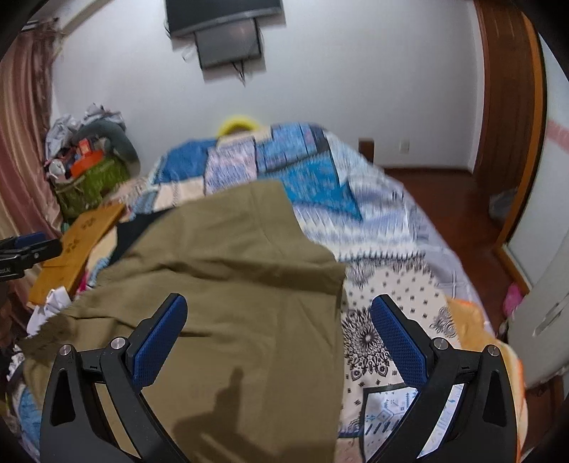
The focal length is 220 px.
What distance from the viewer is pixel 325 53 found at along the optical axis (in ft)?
3.338

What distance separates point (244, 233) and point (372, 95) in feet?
4.851

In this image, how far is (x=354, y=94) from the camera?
119.9 centimetres

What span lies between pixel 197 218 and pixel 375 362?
30.2 centimetres

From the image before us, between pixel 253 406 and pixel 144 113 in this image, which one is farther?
pixel 144 113

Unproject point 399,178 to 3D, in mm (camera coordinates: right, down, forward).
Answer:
(967, -455, 1525)

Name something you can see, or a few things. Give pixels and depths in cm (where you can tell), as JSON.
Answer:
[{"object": "wooden door", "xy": [509, 107]}, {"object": "pants", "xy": [231, 271], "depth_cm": 24.5}]

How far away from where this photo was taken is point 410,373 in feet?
0.204

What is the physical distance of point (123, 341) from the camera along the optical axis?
2.51 inches

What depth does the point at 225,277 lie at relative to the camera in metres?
0.245

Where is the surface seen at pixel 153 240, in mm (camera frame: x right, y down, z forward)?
(-181, 6, 283)

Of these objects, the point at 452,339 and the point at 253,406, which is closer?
the point at 253,406

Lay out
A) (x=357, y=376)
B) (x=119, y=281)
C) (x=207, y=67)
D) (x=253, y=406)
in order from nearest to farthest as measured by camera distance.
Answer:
1. (x=253, y=406)
2. (x=357, y=376)
3. (x=119, y=281)
4. (x=207, y=67)

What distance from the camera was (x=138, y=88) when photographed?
1.073 metres

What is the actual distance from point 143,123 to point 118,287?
1.604 metres

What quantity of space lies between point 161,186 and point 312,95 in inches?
44.31

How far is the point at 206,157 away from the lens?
2.255ft

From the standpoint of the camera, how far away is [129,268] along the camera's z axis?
248mm
